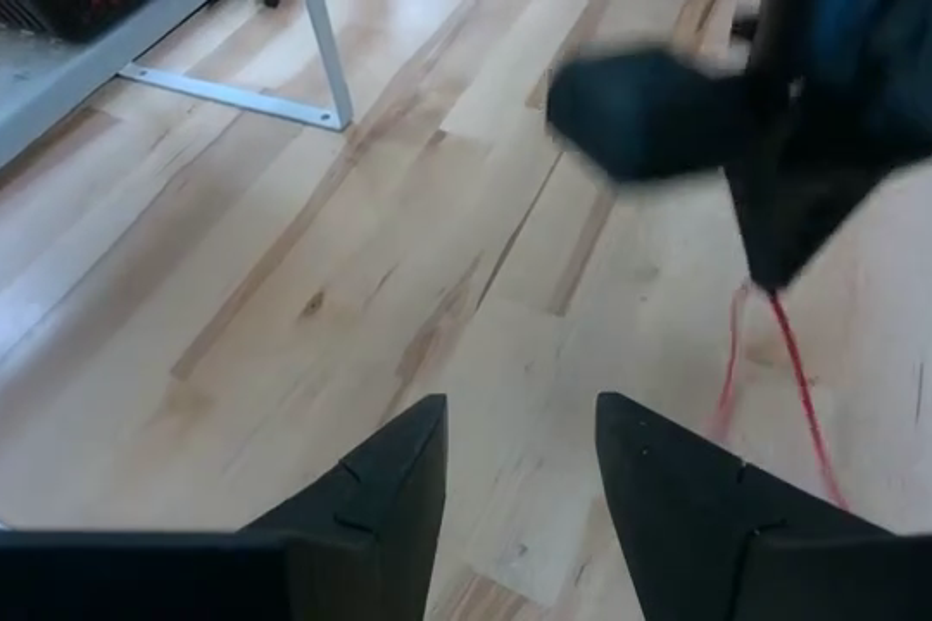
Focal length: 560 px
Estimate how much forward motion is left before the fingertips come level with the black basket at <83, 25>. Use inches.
5.2 inches from the fingertips.

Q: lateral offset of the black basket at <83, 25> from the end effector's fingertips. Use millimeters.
156 millimeters to the left, more or less.

